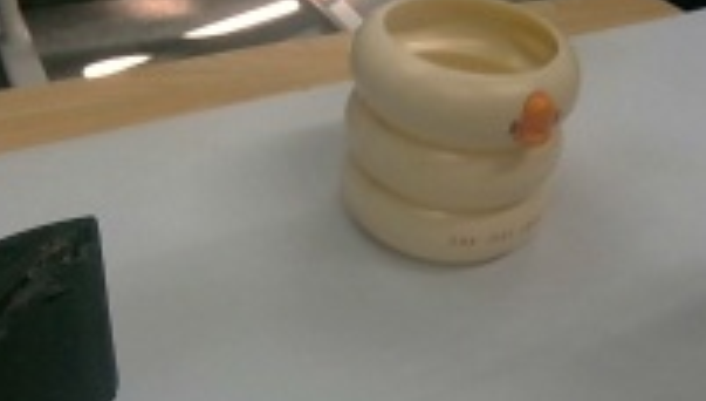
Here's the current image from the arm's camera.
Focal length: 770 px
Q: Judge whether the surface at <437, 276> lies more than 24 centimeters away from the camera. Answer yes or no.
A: Yes
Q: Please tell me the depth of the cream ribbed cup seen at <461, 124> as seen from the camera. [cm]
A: 30.7 centimeters
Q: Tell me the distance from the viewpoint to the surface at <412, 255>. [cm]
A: 35.5 centimeters
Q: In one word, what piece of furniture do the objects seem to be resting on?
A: Table
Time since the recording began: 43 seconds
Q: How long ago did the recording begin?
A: The recording began 43 seconds ago.
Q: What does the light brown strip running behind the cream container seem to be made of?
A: Light-coloured wood
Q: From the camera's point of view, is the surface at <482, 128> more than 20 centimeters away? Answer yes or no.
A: Yes
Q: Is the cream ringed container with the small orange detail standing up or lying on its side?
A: The cream container is standing upright.
